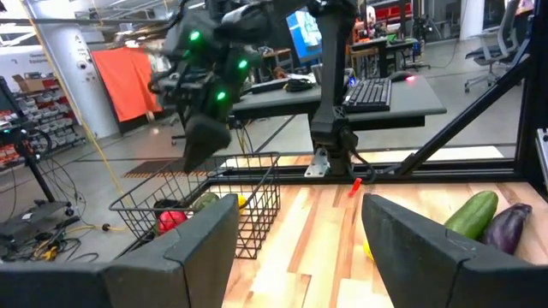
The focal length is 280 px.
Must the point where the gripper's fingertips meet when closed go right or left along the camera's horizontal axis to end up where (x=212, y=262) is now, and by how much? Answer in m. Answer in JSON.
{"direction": "left", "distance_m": 0.027}

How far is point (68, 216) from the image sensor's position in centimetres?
281.8

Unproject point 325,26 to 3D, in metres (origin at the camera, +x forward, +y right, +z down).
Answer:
(0.565, 0.101, -0.267)

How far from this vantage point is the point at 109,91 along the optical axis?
5.469 metres

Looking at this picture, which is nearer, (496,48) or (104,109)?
(496,48)

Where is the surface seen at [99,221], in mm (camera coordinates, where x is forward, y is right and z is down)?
(2616, -1682, 615)

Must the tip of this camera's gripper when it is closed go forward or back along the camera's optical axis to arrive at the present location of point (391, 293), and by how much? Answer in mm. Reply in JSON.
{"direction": "back", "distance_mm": 25}

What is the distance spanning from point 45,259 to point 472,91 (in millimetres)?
5049

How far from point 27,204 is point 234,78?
3.883 meters

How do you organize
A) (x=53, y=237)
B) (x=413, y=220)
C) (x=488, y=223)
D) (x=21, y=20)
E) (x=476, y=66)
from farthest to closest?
(x=21, y=20)
(x=476, y=66)
(x=53, y=237)
(x=488, y=223)
(x=413, y=220)

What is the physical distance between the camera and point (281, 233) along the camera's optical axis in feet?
1.745

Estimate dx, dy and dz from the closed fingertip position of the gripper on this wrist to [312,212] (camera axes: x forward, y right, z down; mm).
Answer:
(466, 65, 97)

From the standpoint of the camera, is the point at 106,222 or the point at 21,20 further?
the point at 21,20

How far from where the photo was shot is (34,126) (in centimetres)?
249.2

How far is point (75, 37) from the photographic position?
519.2 cm

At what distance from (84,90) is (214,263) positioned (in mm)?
6677

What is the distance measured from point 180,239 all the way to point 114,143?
6.201m

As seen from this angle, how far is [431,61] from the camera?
4490mm

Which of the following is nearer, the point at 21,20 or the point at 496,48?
the point at 496,48

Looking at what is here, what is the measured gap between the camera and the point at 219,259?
8.1 cm

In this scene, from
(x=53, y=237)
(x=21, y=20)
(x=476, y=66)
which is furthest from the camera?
(x=21, y=20)

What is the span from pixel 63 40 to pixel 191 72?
21.030ft

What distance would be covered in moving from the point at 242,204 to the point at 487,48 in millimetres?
5119

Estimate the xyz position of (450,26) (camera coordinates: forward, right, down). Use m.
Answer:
(4.439, 2.820, -2.099)

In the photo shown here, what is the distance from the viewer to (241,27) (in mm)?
407

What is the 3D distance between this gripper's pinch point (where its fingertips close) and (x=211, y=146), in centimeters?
31.6

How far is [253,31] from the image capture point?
41.6cm
